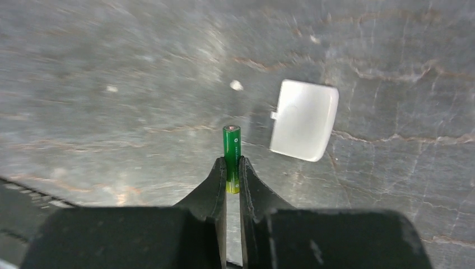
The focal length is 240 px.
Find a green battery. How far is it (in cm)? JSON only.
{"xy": [231, 130], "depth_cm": 13.6}
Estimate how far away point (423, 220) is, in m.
0.161
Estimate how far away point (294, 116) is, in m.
0.155
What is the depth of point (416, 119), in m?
0.143
